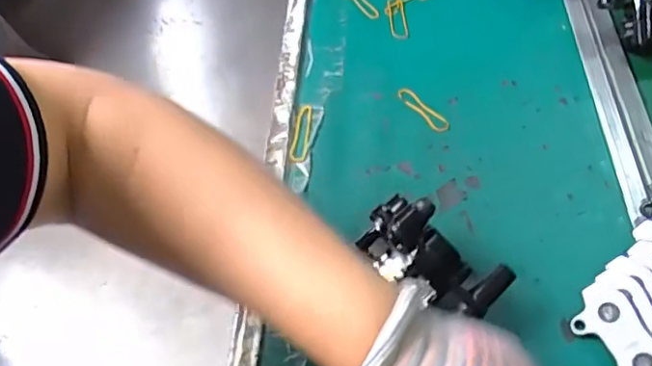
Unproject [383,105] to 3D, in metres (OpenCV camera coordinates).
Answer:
(0.051, -0.069, 0.495)

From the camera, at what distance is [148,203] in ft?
0.879

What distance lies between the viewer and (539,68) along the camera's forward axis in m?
0.515

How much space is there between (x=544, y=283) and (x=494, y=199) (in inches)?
2.94

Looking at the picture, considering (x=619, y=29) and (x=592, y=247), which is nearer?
(x=592, y=247)

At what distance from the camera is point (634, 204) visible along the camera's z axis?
408 millimetres

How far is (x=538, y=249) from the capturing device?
0.399 metres

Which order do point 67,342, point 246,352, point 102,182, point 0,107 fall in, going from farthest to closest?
point 67,342 → point 246,352 → point 102,182 → point 0,107

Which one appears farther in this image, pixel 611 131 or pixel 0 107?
pixel 611 131

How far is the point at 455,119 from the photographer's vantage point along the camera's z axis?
47.7 centimetres

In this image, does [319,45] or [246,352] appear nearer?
[246,352]

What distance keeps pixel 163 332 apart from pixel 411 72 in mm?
901

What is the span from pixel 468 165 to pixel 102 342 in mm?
1032

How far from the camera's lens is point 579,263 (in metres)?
0.384

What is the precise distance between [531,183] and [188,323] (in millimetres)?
924

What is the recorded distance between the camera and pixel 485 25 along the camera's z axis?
55.9cm

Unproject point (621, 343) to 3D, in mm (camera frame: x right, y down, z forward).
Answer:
(182, 99, 339)

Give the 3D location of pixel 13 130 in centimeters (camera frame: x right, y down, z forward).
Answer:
(-12.8, -2.2, 23.6)

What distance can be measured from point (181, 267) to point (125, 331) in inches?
40.62

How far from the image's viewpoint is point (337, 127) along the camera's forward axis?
0.485 meters

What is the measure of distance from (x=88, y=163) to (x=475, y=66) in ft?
1.207

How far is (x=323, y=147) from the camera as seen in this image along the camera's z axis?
1.555 ft

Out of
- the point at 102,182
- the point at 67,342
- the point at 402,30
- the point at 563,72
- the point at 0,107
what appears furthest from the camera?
the point at 67,342
